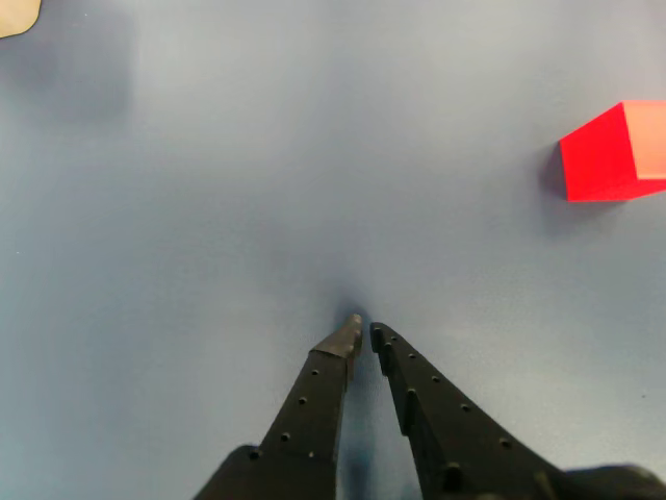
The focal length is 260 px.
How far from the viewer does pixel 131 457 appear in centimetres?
15.5

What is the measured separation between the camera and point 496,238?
148 millimetres

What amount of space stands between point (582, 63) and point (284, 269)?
0.223m

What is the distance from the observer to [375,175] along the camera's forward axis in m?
0.157

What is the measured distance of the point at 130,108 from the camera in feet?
0.567

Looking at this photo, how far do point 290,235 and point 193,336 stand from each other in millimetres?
86

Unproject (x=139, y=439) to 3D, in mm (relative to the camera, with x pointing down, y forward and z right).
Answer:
(116, 155, -114)

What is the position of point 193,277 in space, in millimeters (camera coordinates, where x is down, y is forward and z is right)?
(17, 160, -83)

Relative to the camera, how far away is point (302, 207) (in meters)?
0.158

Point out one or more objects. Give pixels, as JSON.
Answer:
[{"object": "red cube", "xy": [611, 152]}, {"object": "box", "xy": [16, 14]}]

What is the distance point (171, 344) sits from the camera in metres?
0.158

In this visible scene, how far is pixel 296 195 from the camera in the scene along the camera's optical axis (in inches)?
6.28

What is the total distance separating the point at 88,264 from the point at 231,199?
0.104m

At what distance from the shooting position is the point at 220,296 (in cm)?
15.8

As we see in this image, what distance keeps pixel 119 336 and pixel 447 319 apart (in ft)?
0.661
